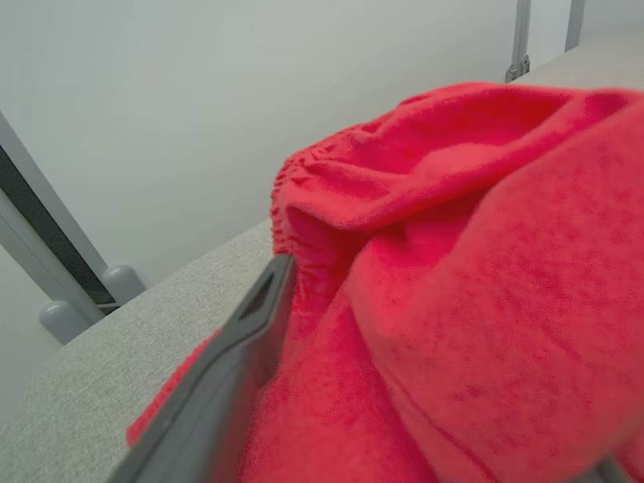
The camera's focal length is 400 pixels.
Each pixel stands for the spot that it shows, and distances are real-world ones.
How much is the distance from the spot at column 146, row 17 to the spot at column 139, row 370?
Answer:
38.5 cm
50 cm — is the spot at column 139, row 370 closer than that to the camera?
Answer:
yep
Who's farther from the camera here, the spot at column 436, row 2 or the spot at column 129, row 122?
Answer:
the spot at column 436, row 2
